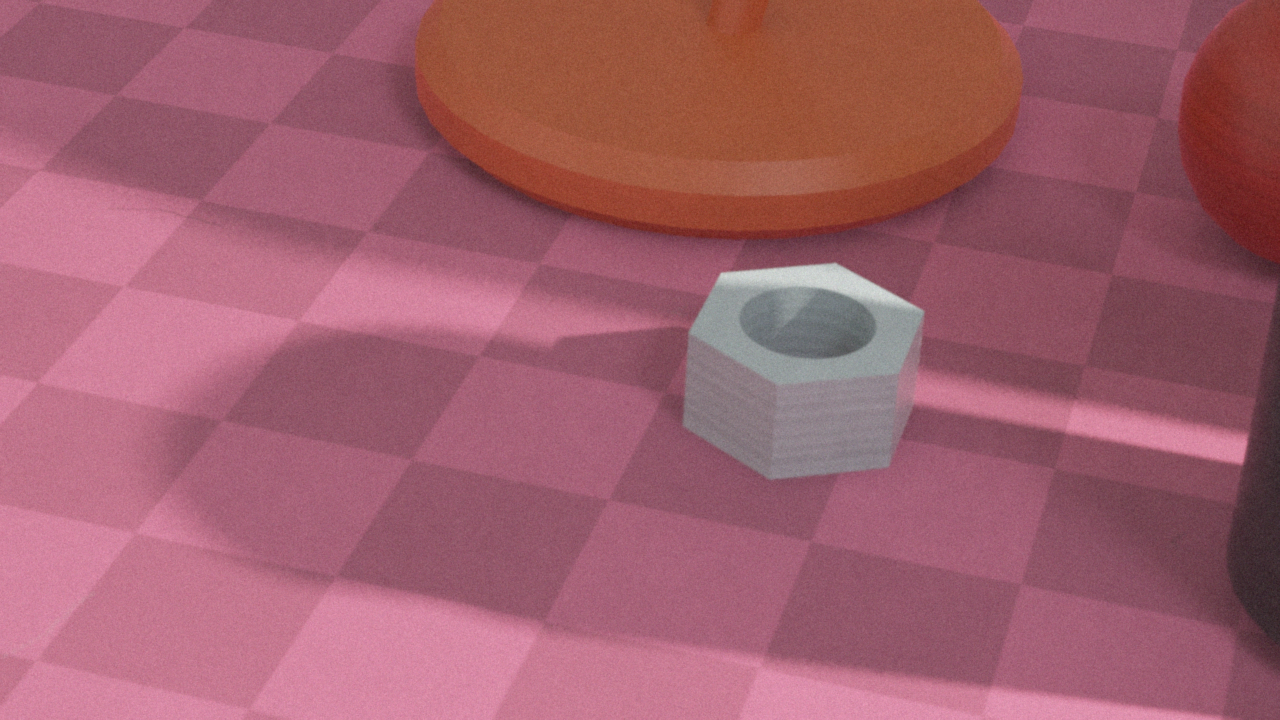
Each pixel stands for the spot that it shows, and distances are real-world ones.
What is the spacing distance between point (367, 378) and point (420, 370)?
10mm

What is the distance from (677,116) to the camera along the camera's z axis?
0.567m

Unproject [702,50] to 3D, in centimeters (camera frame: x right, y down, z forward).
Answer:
(1.3, -6.7, 59.3)

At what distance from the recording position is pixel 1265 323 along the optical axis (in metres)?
0.542

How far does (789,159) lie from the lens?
553 millimetres

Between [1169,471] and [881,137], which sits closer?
[1169,471]

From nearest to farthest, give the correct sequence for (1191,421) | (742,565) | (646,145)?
(742,565) < (1191,421) < (646,145)

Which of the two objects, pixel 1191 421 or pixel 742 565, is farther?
pixel 1191 421

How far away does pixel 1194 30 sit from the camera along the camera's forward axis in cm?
65.5

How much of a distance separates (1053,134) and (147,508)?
233mm

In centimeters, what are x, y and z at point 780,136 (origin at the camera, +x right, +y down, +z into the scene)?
(2.9, -4.6, 56.1)

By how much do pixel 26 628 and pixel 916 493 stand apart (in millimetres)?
156

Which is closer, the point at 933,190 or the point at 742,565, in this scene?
the point at 742,565

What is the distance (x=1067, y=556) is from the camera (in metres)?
0.474

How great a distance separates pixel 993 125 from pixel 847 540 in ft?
0.450

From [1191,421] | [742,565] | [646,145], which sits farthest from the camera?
[646,145]

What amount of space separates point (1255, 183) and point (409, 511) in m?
0.180

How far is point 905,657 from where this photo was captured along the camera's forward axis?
1.470 ft

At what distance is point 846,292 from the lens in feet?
1.658

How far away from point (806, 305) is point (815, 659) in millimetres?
85

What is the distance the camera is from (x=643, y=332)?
0.529 metres

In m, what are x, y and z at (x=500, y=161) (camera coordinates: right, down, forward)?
(-0.029, -0.041, 0.567)

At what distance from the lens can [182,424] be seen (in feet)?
1.627
